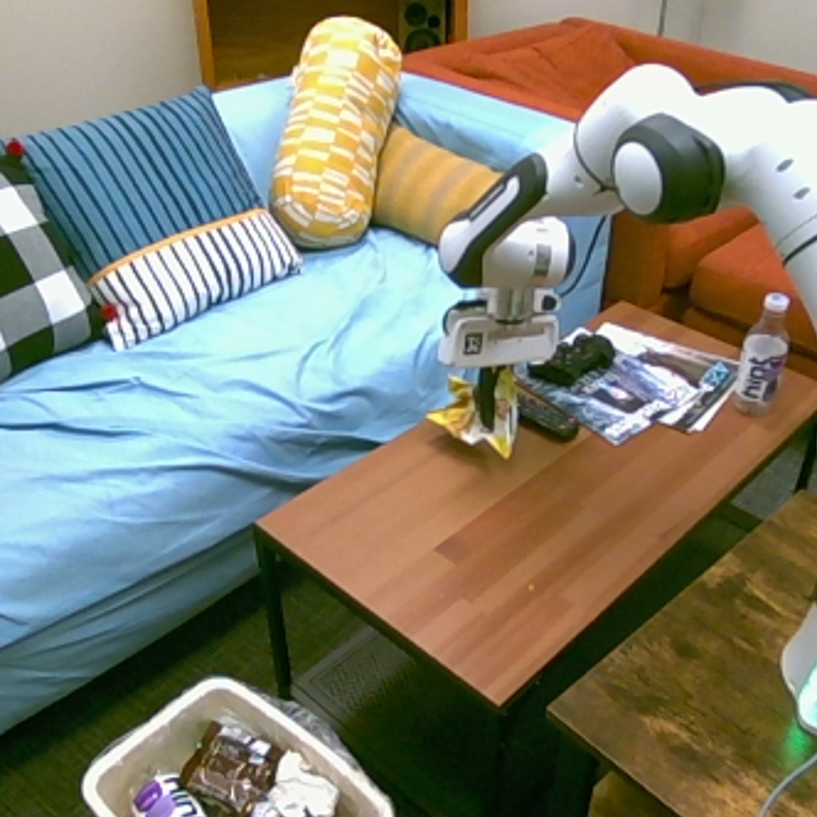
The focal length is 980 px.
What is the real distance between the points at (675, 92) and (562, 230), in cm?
32.7
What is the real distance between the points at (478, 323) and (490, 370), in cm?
8.2
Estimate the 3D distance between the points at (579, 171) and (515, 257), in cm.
19.8
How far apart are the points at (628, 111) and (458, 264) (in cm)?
32.3
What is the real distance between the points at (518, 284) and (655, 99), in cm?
35.6
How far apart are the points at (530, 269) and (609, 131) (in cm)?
27.4
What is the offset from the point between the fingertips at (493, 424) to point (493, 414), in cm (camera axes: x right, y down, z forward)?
-0.1, -1.5, -1.9
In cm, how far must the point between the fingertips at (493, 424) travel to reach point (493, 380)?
7.6
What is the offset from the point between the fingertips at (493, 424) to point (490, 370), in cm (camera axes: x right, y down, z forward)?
-0.6, -8.0, -4.7
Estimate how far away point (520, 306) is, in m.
1.38
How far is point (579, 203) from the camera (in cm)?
109.9
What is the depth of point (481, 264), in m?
1.23
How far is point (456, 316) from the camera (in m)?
1.37
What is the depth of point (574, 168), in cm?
107.6
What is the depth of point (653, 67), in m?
0.99
